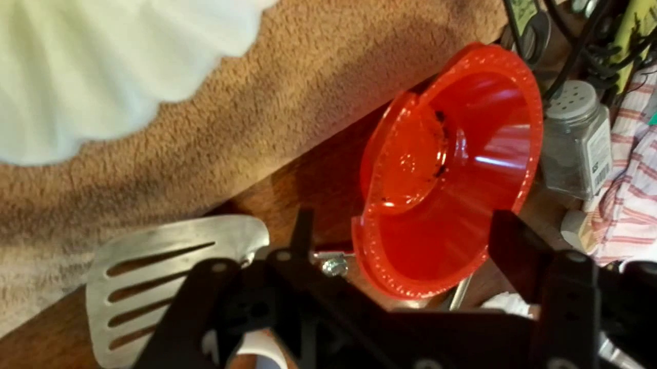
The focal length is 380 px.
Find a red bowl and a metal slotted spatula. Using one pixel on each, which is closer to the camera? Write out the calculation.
Red bowl: at (450, 157), depth ≈ 24.0 cm
Metal slotted spatula: at (145, 262), depth ≈ 14.8 cm
Compare the depths: 14.8 < 24.0
Closer to the camera: metal slotted spatula
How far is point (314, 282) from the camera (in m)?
0.10
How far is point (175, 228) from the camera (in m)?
0.15
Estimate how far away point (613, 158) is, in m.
0.42
